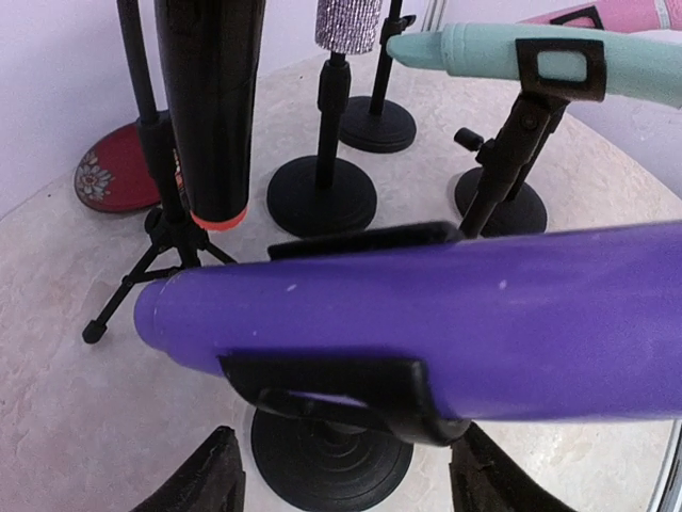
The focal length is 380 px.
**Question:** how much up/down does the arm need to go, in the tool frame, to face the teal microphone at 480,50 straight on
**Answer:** Up by 10.9 centimeters

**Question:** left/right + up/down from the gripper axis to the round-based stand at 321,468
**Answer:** Left by 1.4 centimeters; down by 13.3 centimeters

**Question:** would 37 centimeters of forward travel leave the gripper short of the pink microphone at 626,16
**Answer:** Nope

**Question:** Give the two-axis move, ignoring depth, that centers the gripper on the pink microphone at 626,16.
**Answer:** Right by 22.8 centimeters; up by 17.4 centimeters

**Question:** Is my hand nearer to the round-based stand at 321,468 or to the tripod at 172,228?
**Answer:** The round-based stand

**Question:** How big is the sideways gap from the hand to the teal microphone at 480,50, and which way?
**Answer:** Right by 6.9 centimeters

